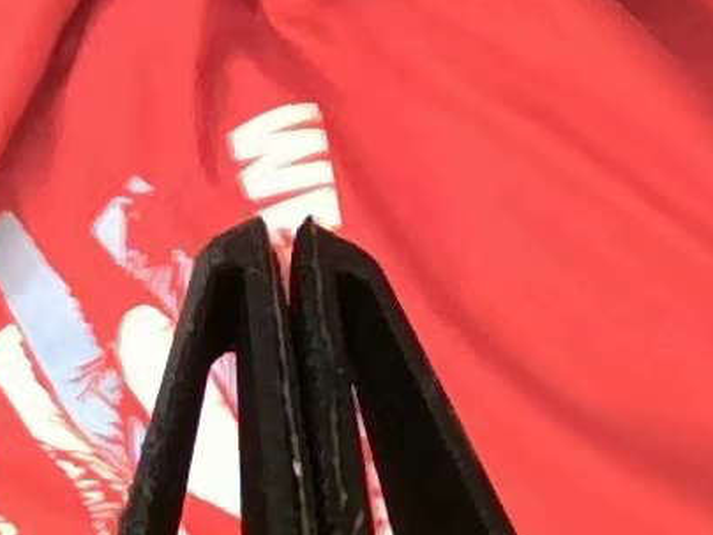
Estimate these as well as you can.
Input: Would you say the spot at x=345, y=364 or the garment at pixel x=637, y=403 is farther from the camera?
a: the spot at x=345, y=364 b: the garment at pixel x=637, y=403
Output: b
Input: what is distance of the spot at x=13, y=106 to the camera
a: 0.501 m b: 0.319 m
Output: b
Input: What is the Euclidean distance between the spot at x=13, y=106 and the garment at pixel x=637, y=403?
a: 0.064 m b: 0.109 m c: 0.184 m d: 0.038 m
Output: c
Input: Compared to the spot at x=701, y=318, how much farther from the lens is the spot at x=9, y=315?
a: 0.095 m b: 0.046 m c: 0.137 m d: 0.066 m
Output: a
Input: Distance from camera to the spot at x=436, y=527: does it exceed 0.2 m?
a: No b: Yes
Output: a
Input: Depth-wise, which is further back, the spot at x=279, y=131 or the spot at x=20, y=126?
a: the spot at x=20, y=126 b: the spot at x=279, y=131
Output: a
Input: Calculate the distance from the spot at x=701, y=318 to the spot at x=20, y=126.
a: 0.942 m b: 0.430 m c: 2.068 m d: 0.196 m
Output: d
